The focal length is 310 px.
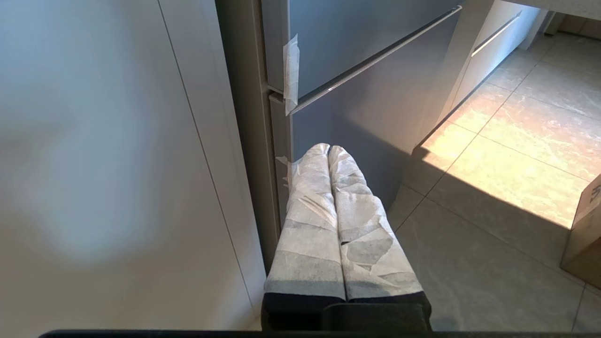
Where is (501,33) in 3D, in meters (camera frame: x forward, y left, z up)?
(1.541, -1.044, 0.705)

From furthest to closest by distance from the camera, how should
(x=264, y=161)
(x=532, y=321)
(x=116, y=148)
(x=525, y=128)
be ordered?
(x=525, y=128)
(x=532, y=321)
(x=264, y=161)
(x=116, y=148)

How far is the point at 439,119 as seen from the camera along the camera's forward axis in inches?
58.29

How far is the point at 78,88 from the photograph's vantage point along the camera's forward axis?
287mm

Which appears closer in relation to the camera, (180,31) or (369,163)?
(180,31)

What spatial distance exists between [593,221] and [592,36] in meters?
2.20

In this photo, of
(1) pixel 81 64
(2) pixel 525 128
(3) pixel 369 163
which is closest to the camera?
(1) pixel 81 64

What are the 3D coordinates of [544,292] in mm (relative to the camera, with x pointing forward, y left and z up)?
(1017, -836, -402)

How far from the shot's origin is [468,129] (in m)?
1.62

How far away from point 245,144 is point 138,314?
13.47 inches

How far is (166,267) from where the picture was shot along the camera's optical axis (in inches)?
20.39

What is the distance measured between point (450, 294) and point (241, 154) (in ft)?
2.98

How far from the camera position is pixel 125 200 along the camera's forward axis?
389mm

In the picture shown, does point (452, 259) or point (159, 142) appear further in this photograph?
point (452, 259)

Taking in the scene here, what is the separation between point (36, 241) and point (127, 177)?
0.361 ft

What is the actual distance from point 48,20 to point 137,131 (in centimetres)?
13.0

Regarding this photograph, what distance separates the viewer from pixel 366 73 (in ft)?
1.74

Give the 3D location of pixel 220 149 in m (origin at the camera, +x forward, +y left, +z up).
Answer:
(0.473, 0.115, 0.036)

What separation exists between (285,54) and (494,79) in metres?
2.10

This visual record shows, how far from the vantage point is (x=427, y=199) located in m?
1.30

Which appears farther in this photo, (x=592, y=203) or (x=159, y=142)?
(x=592, y=203)

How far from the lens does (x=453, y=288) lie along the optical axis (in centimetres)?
104.0

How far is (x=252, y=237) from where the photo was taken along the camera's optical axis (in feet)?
2.27
